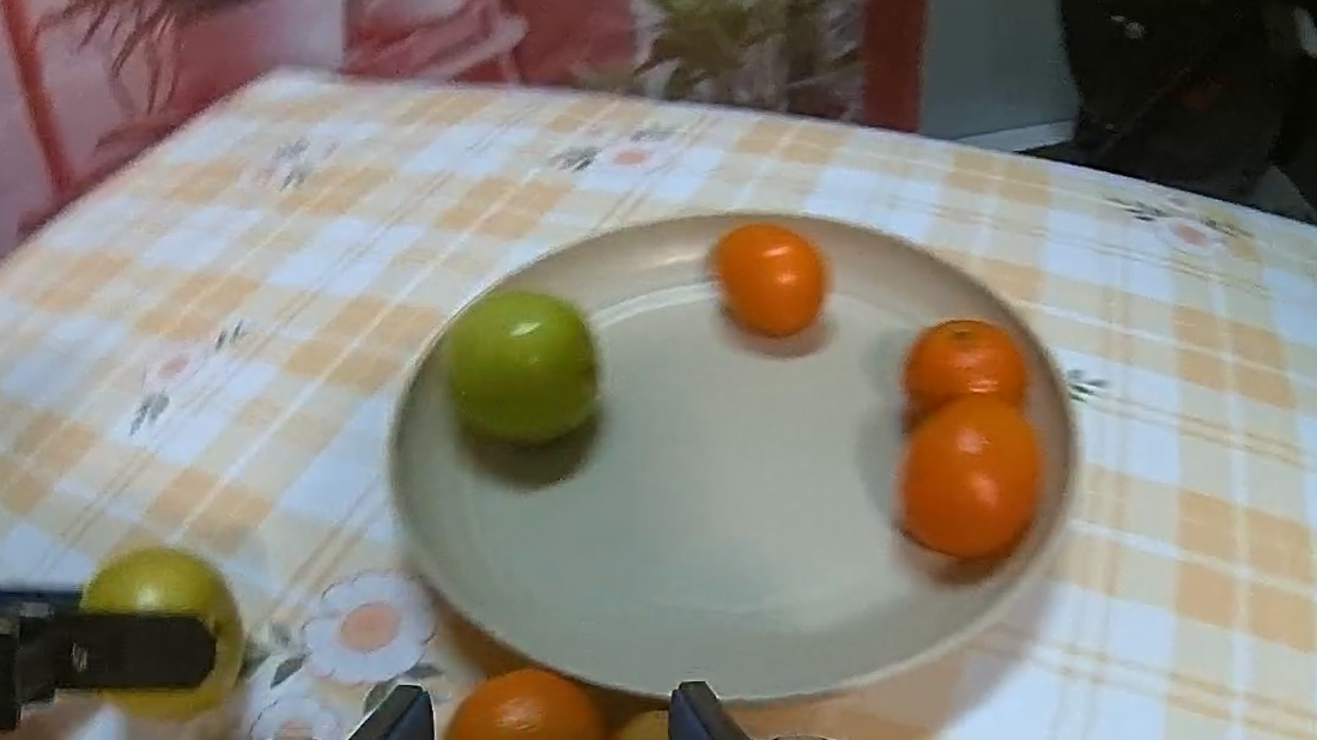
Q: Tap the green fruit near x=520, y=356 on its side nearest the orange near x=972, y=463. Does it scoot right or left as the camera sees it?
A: Left.
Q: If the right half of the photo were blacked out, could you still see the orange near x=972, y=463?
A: No.
